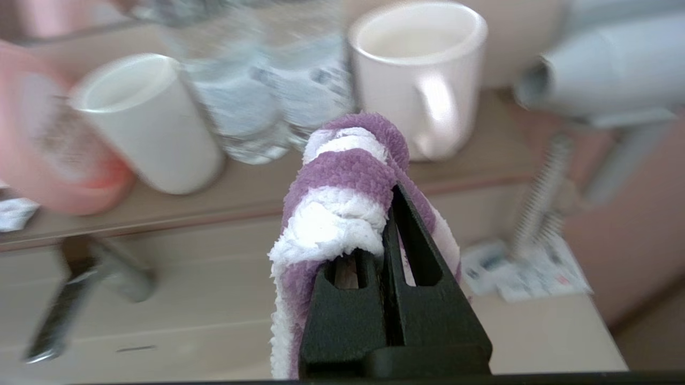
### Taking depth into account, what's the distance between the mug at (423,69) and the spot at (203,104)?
157 mm

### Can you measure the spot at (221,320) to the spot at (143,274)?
150 mm

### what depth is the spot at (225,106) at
251 mm

